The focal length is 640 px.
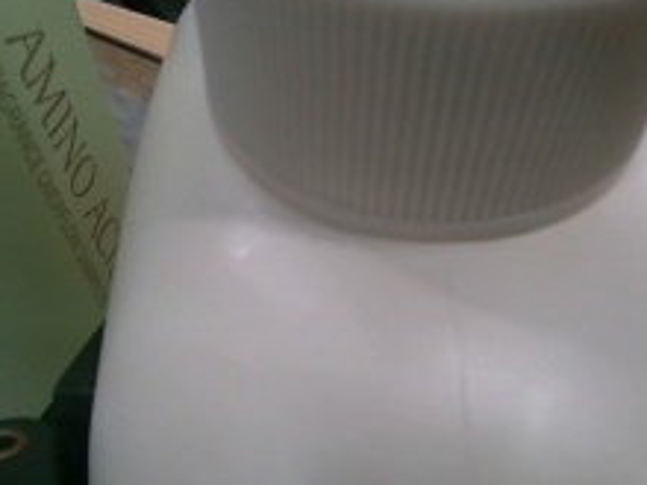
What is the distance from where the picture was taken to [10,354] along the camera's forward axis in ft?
0.382

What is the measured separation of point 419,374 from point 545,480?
0.047 feet

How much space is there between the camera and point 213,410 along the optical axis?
0.201 feet

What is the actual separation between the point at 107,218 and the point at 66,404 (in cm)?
4.5

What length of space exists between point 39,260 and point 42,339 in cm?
2.0

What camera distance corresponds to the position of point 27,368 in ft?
0.391

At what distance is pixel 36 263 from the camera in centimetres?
10.8

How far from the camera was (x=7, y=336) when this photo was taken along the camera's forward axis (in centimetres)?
11.3

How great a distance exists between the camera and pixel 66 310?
0.120 meters

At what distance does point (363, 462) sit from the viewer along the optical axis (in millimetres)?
57

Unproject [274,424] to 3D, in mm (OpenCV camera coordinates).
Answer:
(-5, 17, 59)

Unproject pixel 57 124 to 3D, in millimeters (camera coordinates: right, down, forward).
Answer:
(-42, -19, 101)

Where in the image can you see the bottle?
[424, 418]

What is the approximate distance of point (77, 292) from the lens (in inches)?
4.71
